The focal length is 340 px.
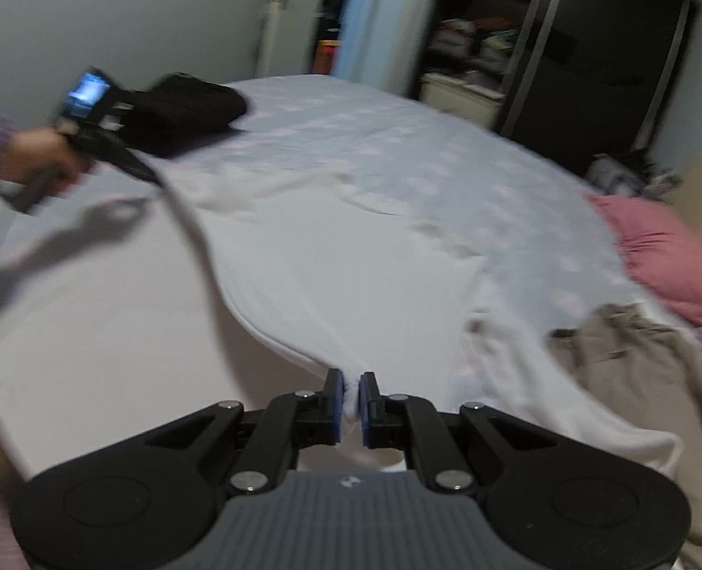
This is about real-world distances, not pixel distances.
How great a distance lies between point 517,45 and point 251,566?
2.648m

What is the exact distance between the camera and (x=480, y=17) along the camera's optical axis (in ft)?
6.375

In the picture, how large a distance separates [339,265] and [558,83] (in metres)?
2.344

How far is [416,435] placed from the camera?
7.2 centimetres

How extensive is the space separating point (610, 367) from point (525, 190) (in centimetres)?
66.3

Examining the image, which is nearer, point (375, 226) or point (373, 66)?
point (375, 226)

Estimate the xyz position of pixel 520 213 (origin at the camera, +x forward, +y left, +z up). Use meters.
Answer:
(0.712, -0.381, 0.163)

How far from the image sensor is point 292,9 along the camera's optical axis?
183.0cm

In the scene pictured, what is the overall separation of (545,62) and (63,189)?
8.406 feet

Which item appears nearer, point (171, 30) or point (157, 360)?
point (157, 360)

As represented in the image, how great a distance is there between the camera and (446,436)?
0.071m

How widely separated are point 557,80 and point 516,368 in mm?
2357

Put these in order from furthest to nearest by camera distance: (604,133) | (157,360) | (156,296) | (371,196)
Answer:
(604,133) → (371,196) → (156,296) → (157,360)

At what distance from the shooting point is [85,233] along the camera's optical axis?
0.348 meters

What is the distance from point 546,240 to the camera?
2.116ft

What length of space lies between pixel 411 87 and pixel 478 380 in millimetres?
2587

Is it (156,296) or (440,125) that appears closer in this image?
(156,296)

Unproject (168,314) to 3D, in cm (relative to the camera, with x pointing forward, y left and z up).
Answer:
(29.6, 17.1, -2.7)

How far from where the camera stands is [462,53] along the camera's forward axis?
6.769ft

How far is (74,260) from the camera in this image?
0.312 metres

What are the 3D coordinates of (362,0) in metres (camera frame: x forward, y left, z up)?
(2.723, -0.112, 2.934)

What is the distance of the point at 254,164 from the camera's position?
0.564m

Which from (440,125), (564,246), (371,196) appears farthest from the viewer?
(440,125)
